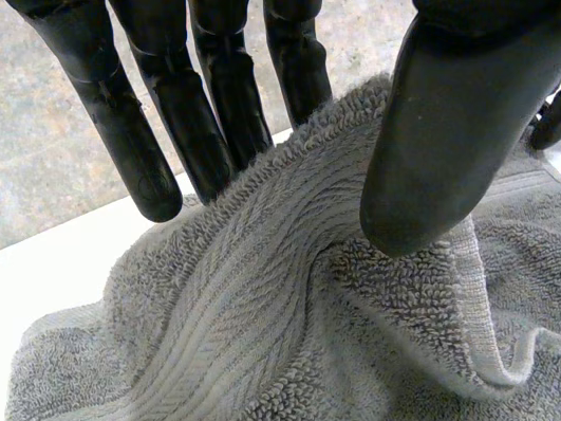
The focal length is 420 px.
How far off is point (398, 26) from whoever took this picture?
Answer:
About 79.0 cm
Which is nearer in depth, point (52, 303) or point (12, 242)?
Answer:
Point (52, 303)
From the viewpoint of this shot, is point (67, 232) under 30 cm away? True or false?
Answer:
False
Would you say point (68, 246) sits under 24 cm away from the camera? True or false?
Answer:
False
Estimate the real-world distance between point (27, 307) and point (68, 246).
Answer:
About 14.2 cm
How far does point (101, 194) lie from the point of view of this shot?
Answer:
About 69.4 cm
